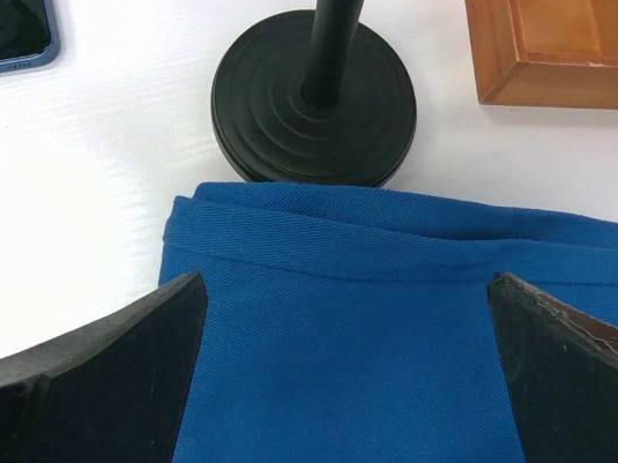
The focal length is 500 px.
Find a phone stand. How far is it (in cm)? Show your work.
Location: (312, 89)
Opposite edges: (218, 66), (403, 66)
Apparent size = 403 - 218 = 185 px
Physical size ≈ 10.2 cm
Depth = focal length * physical size / apparent size = 500 * 10.2 / 185 = 27.6 cm
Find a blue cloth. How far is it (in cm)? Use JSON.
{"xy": [349, 409], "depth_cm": 22.5}
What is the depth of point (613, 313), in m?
0.25
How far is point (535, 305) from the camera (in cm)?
11.4
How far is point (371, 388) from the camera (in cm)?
22.7
